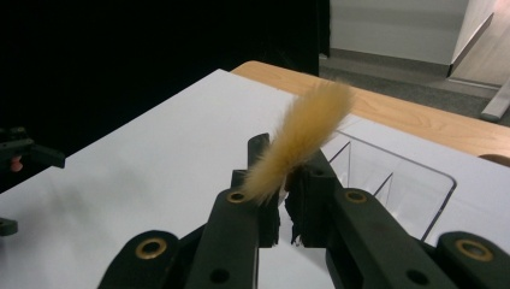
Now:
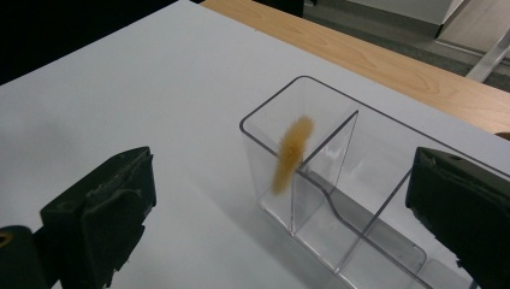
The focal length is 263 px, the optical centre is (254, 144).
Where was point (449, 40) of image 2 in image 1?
[462, 77]
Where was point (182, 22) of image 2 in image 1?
[219, 88]
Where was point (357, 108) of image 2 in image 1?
[349, 140]
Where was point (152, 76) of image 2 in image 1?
[200, 130]
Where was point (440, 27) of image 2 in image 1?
[450, 66]
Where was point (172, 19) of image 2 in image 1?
[211, 86]
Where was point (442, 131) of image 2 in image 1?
[431, 156]
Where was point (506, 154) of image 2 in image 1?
[485, 170]
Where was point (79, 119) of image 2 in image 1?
[149, 166]
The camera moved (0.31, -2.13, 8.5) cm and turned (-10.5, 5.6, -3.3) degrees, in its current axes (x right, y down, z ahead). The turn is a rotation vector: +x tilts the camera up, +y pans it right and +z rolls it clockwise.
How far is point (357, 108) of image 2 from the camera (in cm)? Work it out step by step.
In image 1: (349, 140)
Lens distortion: small
With the camera's turn undone = (349, 140) rotated by (10.5, -5.6, 3.3) degrees = (324, 97)
Shift in x = 324 − 357 = -33 px
Pixels from centre = 324 − 254 = 70 px
Depth = (focal length × move right − pixels from centre × move ahead) / shift = (263 × 0.31 − 70 × 8.5) / (-33) = (81.53 − 595) / (-33) = -513.47 / (-33) = 15.6 cm
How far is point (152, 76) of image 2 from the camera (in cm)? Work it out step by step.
In image 1: (200, 130)
Lens distortion: small
With the camera's turn undone = (200, 130) rotated by (10.5, -5.6, 3.3) degrees = (173, 76)
Shift in x = 173 − 152 = 21 px
Pixels from centre = 173 − 254 = -81 px
Depth = (focal length × move right − pixels from centre × move ahead) / shift = (263 × 0.31 − (-81) × 8.5) / 21 = (81.53 − (-688.5)) / 21 = 770.03 / 21 = 36.7 cm
